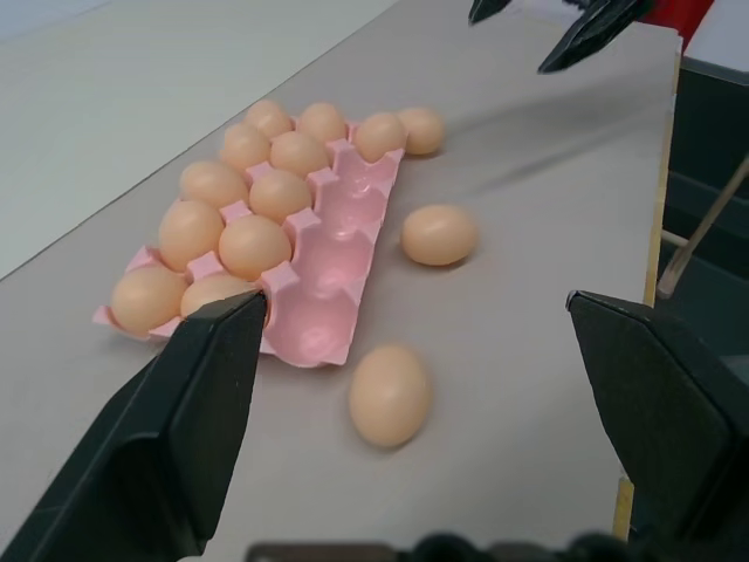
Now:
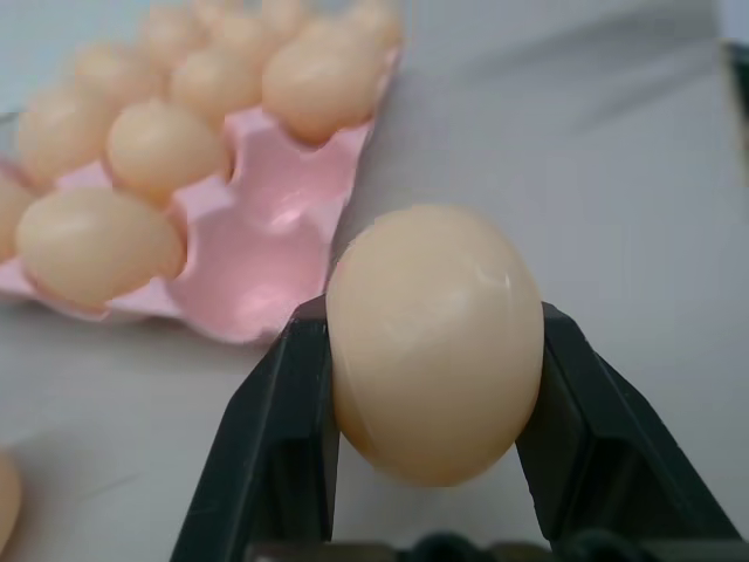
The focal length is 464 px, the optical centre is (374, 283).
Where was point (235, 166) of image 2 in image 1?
[296, 250]
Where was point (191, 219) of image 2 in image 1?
[273, 291]
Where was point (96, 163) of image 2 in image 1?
[211, 253]
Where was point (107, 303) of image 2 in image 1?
hidden
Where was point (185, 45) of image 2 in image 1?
[256, 152]
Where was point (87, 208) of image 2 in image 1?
[218, 290]
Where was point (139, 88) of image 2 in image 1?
[230, 192]
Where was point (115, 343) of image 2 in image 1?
hidden
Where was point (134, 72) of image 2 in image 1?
[226, 181]
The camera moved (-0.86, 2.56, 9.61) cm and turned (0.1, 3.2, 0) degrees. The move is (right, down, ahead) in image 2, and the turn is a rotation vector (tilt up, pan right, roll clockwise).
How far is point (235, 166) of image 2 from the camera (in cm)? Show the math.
In image 1: (296, 250)
Lens distortion: small
Corrected for the turn = (296, 250) rotated by (-0.1, -3.2, 0) degrees = (269, 250)
Shift in y = 250 - 166 = 84 px
Pixels from centre = 250 - 283 = -33 px
Depth = (focal length * move down - pixels from centre * move ahead) / shift = (464 * 2.56 - (-33) * 9.61) / 84 = (1187.84 - (-317.13)) / 84 = 1504.97 / 84 = 17.9 cm
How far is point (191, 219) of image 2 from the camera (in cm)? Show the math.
In image 1: (273, 291)
Lens distortion: small
Corrected for the turn = (273, 291) rotated by (-0.1, -3.2, 0) degrees = (245, 292)
Shift in y = 292 - 219 = 73 px
Pixels from centre = 292 - 283 = 9 px
Depth = (focal length * move down - pixels from centre * move ahead) / shift = (464 * 2.56 - 9 * 9.61) / 73 = (1187.84 - 86.49) / 73 = 1101.35 / 73 = 15.1 cm
